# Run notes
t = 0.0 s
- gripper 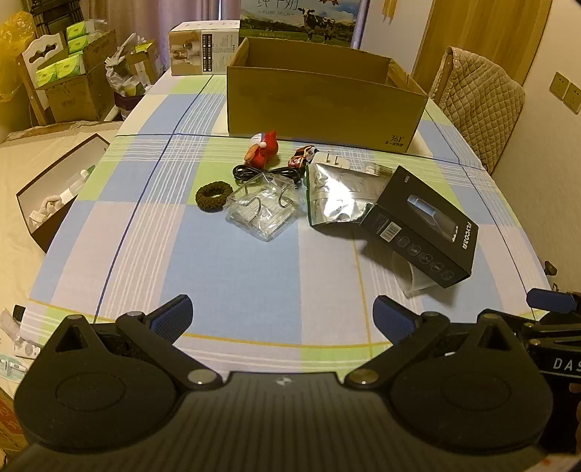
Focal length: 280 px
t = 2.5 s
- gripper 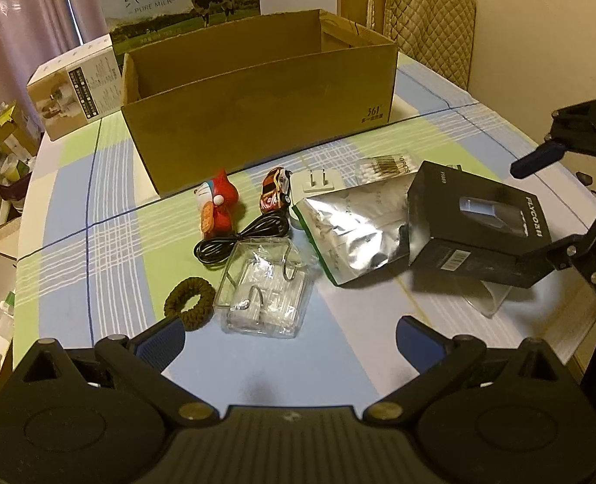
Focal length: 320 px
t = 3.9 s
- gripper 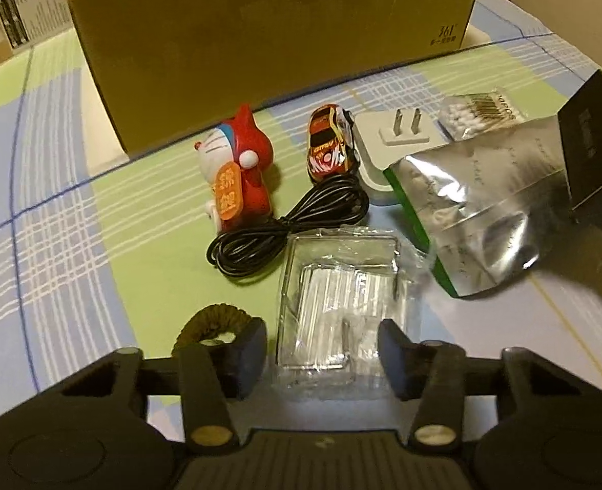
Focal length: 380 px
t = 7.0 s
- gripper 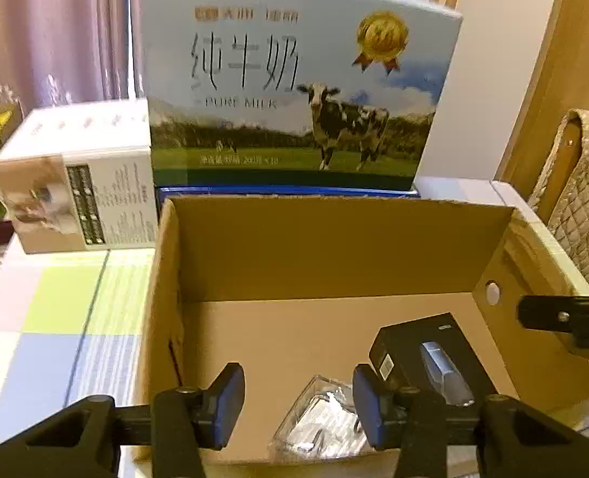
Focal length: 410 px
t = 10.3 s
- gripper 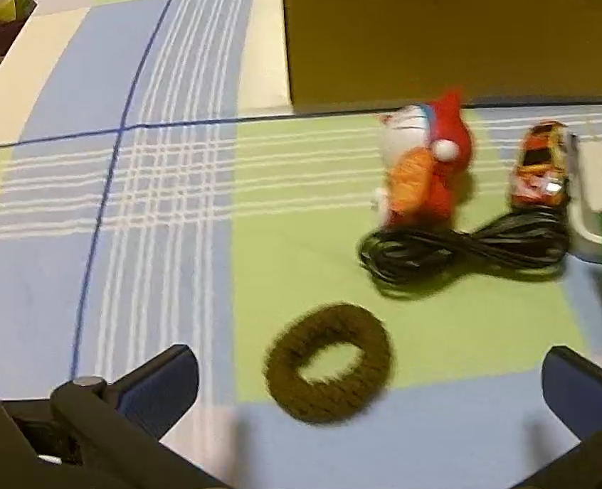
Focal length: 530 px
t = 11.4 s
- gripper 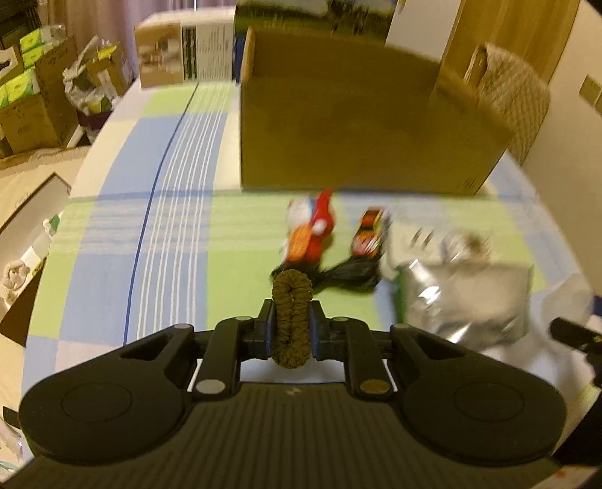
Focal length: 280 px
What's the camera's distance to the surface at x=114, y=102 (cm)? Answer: 78.8
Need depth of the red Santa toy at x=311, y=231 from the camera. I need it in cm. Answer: 23.5
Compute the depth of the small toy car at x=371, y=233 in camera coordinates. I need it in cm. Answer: 26.4
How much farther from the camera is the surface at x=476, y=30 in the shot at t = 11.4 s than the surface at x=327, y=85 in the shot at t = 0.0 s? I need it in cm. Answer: 10.9
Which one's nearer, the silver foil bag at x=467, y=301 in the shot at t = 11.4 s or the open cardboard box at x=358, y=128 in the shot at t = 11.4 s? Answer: silver foil bag
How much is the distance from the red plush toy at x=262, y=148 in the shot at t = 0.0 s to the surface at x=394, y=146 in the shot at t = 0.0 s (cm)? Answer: 25.7
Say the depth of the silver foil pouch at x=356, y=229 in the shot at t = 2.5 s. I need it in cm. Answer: 27.3
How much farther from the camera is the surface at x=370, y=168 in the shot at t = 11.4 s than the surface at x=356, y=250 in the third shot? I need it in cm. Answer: 11.0
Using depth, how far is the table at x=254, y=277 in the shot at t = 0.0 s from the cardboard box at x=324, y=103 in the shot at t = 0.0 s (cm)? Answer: 29.5
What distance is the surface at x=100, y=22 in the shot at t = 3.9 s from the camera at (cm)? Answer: 16.5
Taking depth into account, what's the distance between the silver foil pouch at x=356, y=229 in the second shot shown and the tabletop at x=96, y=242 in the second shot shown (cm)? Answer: 29.6
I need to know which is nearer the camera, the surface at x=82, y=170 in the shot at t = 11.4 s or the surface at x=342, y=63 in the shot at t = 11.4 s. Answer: surface at x=82, y=170 in the shot at t = 11.4 s
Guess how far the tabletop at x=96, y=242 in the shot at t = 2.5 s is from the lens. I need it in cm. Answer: 33.3
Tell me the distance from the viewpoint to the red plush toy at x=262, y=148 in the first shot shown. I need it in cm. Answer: 37.9
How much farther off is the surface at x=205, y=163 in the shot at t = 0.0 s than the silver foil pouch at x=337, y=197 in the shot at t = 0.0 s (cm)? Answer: 7.8
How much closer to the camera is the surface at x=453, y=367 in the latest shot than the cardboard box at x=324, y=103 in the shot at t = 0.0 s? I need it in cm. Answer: 34.6
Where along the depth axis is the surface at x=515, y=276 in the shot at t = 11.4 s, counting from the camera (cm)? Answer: 22.4
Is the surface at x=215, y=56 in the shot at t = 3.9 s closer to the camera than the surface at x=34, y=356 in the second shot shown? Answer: No
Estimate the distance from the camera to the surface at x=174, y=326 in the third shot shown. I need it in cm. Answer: 19.6
